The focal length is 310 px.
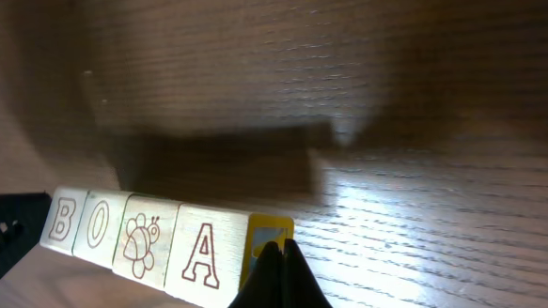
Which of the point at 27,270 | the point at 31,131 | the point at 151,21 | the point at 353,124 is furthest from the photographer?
the point at 27,270

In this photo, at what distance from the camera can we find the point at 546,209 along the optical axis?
0.312ft

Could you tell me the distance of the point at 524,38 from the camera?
87mm

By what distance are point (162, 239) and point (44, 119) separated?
0.145m

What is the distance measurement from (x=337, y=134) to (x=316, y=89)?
0.75 inches

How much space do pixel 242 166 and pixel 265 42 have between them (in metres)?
0.054

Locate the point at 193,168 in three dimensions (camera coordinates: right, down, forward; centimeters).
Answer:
(-4.0, 0.7, 15.1)

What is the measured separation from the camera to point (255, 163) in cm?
13.5

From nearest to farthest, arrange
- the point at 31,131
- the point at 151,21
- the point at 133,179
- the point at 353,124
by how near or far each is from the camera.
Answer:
the point at 353,124 → the point at 151,21 → the point at 133,179 → the point at 31,131

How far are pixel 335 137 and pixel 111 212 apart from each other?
9.7 centimetres

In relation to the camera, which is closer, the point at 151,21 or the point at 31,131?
the point at 151,21

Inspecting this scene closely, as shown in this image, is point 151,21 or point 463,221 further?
point 151,21

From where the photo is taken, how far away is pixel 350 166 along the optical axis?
11.8 centimetres

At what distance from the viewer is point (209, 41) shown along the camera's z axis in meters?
0.129

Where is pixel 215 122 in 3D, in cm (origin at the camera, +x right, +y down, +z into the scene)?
(-2.6, -1.4, 13.8)

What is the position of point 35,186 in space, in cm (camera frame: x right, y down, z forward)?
(-17.4, 2.4, 21.9)

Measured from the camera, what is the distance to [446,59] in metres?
0.096

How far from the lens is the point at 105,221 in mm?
127

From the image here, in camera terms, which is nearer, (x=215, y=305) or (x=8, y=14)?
(x=215, y=305)

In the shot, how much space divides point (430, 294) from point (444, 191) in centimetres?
4.4

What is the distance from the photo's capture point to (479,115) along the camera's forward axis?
96 mm

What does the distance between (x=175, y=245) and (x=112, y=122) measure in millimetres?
95

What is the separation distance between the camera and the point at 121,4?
0.143 metres
